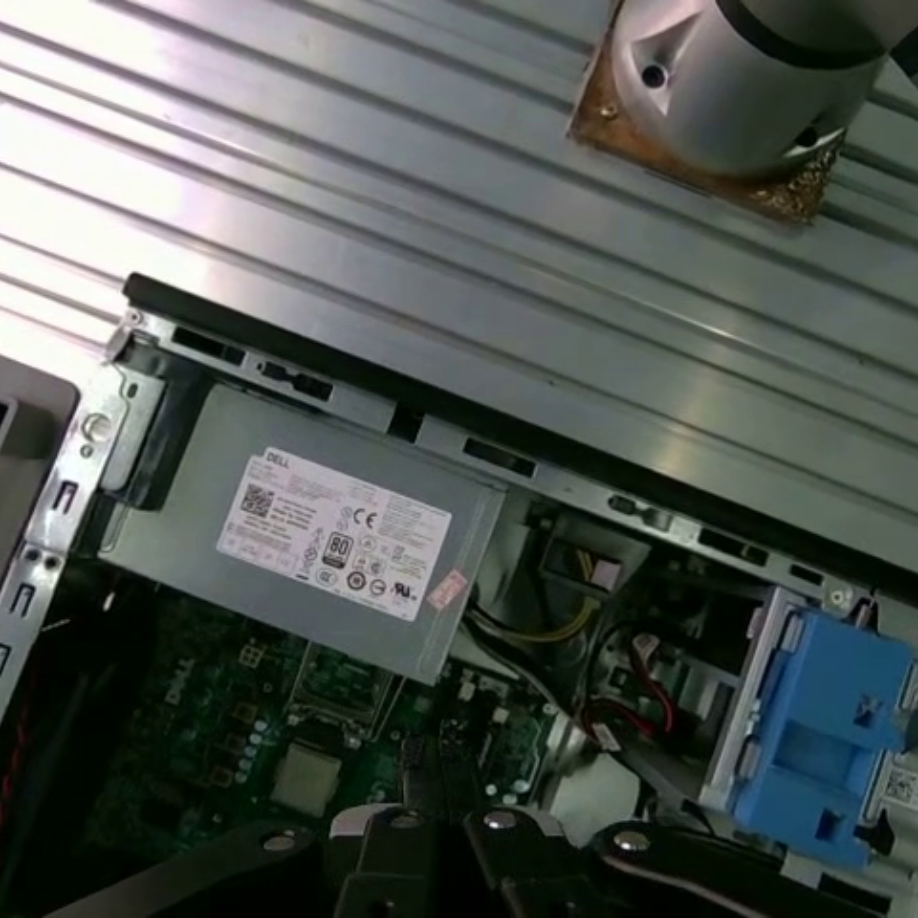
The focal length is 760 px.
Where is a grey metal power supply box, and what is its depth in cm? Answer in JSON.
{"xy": [310, 524], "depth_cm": 28.1}
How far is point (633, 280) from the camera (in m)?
0.457
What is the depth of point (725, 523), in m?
0.274
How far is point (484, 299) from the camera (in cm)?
45.3
